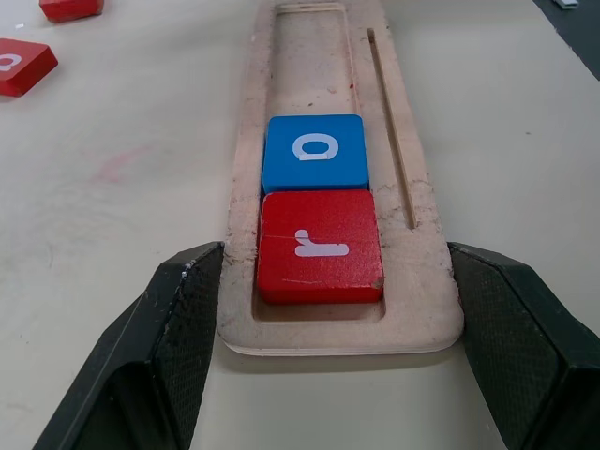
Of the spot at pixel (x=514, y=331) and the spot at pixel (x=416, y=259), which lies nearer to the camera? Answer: the spot at pixel (x=514, y=331)
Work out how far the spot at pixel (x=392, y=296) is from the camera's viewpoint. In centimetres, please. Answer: 8.6 centimeters
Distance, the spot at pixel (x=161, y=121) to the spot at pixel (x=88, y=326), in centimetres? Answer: 7.5 centimeters
